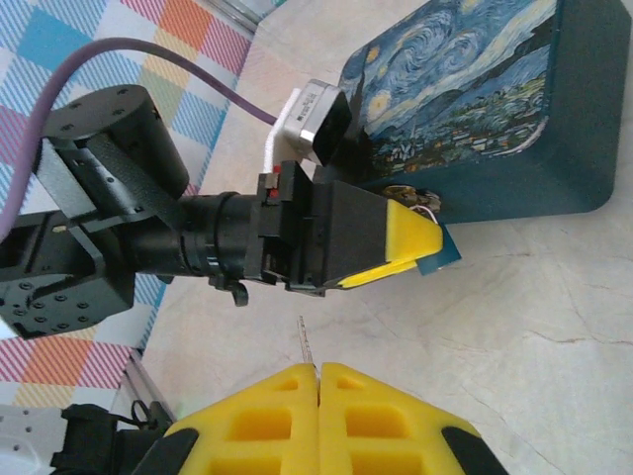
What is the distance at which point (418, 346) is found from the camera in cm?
27.0

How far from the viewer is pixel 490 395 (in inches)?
8.81

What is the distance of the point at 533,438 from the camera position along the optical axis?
201 millimetres

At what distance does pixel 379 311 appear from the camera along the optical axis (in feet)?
1.01

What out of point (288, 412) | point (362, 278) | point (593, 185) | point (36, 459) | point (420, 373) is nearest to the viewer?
point (288, 412)

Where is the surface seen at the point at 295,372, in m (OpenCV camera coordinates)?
(-0.004, 0.029, 0.085)

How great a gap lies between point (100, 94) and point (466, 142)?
0.20 m

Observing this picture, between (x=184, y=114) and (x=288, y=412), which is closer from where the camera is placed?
(x=288, y=412)

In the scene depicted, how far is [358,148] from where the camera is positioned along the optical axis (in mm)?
261

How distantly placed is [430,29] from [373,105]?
0.183 ft

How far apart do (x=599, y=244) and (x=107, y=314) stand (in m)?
0.29

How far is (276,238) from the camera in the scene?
207mm

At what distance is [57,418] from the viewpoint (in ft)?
1.37

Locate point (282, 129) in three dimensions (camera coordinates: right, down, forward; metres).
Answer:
(-0.018, -0.068, 0.239)

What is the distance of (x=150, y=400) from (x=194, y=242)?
0.48m

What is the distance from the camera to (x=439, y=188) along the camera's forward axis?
217mm

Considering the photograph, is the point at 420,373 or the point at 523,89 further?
the point at 420,373

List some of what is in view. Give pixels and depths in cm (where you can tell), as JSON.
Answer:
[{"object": "padlock", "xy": [403, 194], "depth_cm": 22.8}, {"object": "box", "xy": [475, 109], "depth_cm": 19.1}, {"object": "key", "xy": [305, 341]}]
